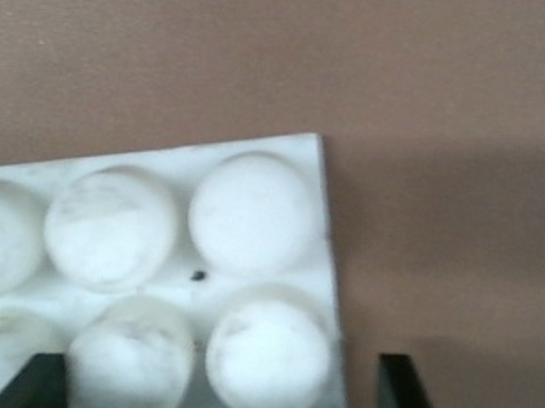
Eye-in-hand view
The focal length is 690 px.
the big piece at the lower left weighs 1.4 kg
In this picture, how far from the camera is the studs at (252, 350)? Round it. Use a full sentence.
The distance from the camera to the studs at (252, 350) comes out to 6 in.
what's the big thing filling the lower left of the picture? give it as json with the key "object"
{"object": "white plate with round raised studs"}
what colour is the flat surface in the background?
brown
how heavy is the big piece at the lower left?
1.4 kg
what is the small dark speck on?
it's on the white piece, in the gap between the round bumps.
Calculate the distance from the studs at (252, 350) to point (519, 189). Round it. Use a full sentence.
The studs at (252, 350) and point (519, 189) are 3 in apart.
